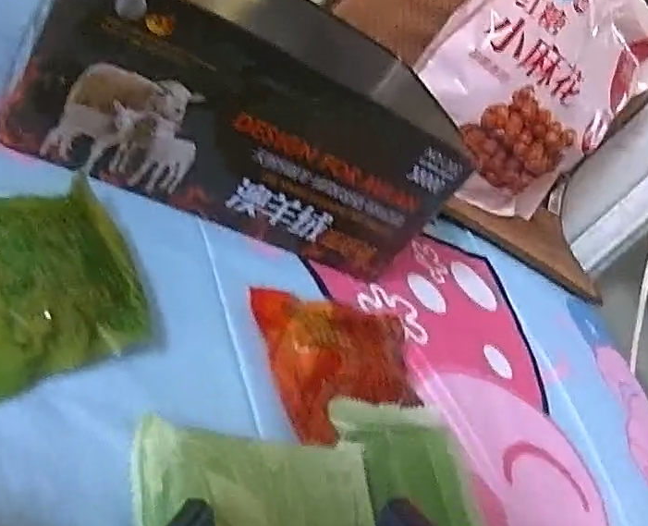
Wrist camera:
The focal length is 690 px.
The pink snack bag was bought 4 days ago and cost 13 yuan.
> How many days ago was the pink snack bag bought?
The pink snack bag was bought 4 days ago.
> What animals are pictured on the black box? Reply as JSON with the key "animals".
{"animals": "sheep"}
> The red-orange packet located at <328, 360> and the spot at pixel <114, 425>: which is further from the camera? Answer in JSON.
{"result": "red-orange packet located at <328, 360>"}
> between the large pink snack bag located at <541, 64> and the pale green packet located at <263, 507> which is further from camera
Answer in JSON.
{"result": "large pink snack bag"}
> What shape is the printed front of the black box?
a long rectangle
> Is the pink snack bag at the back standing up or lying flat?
standing up, leaning
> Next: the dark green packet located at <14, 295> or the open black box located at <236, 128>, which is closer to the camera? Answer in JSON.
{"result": "dark green packet"}
